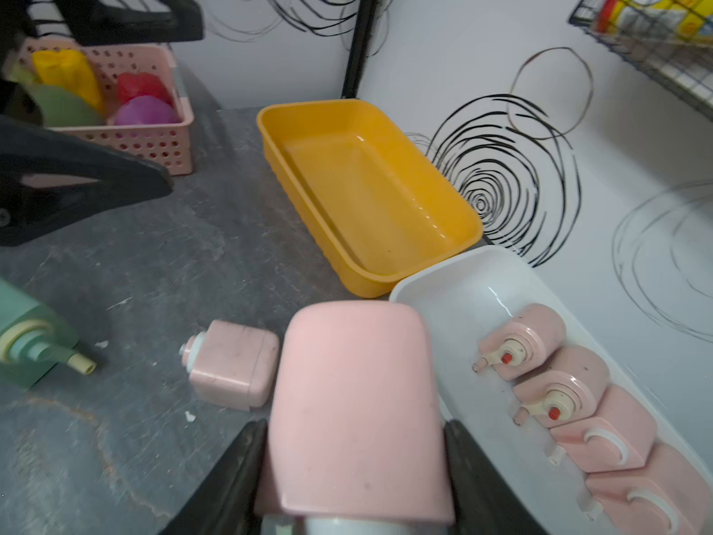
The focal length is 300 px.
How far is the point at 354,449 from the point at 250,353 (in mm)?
206

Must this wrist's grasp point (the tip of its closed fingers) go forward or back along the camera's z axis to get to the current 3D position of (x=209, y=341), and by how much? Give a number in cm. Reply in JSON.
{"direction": "forward", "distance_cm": 16.2}

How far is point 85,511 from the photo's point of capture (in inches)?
9.34

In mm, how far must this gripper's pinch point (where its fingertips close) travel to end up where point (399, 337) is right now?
32

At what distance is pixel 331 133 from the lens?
0.586 m

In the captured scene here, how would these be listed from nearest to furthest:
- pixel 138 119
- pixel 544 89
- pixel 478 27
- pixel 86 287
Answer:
pixel 86 287 → pixel 138 119 → pixel 544 89 → pixel 478 27

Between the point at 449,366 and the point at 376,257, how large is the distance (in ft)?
0.576

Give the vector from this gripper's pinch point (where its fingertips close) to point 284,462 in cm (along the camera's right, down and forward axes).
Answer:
(-1.8, -0.3, -1.7)

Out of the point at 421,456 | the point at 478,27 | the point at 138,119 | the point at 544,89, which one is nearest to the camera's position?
the point at 421,456

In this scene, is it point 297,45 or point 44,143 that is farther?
point 297,45

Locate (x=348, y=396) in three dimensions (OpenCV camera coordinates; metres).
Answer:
(-0.002, 0.035, 0.087)

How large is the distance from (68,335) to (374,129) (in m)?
0.535

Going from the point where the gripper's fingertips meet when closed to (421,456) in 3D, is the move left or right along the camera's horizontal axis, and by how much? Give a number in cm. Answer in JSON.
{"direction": "right", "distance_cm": 1.8}

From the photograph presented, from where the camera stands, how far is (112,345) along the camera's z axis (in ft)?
1.003

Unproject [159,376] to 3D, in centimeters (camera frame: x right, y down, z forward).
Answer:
(-20.1, 10.3, 30.3)

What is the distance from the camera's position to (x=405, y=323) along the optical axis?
10.2cm

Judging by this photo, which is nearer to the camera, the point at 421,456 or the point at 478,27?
the point at 421,456

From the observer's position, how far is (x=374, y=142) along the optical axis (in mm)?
592

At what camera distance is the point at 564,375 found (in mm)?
323

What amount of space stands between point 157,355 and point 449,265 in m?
0.352

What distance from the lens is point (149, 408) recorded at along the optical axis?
0.936 feet

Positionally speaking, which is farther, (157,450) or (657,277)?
(657,277)

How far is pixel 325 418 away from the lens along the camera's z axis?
0.084 meters

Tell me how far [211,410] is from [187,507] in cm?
27.6

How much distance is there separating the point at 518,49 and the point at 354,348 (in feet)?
1.884

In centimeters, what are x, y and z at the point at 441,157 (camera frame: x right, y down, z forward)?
(18.1, -21.8, 63.6)

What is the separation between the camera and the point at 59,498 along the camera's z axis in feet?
0.778
